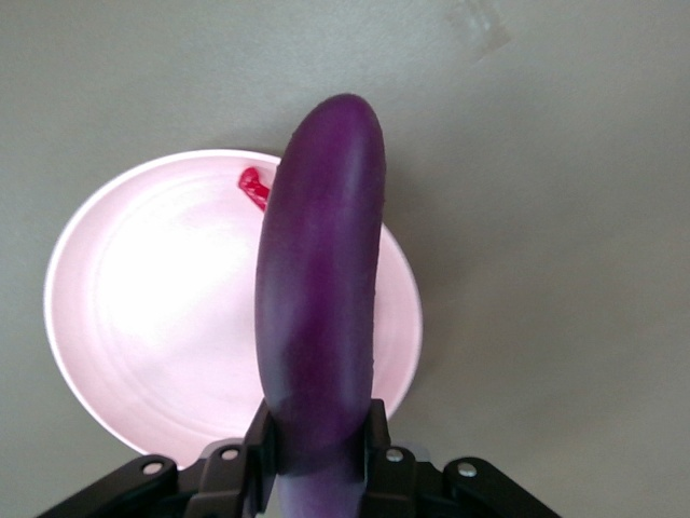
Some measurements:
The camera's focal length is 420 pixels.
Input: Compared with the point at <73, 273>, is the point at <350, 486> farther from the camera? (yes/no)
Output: no
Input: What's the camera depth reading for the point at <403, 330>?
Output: 234 mm
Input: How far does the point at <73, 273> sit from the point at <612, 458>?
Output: 363 mm
